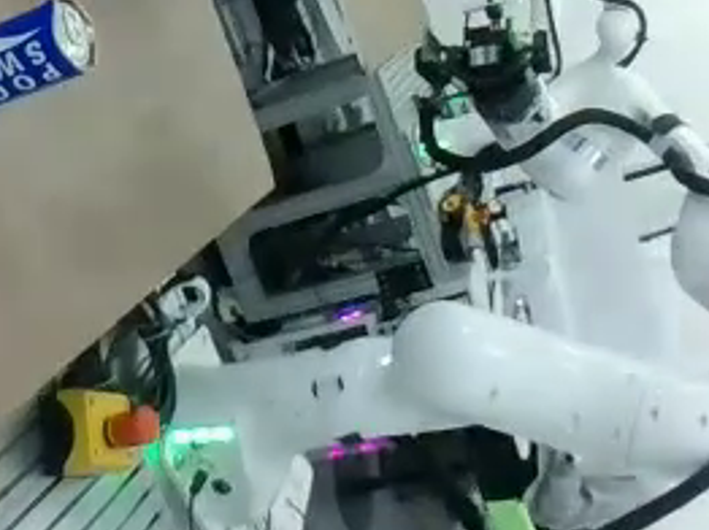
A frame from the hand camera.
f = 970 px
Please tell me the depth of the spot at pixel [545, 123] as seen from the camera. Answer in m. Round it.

It's 1.20 m away.

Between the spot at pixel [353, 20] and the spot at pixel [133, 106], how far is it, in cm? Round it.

Around 189 cm.

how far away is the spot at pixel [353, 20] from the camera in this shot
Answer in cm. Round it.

Estimated at 271 cm.

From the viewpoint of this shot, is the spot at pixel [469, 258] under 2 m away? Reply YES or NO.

NO

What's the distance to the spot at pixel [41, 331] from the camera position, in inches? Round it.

About 28 in.

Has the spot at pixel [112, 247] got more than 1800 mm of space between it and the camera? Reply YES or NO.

NO

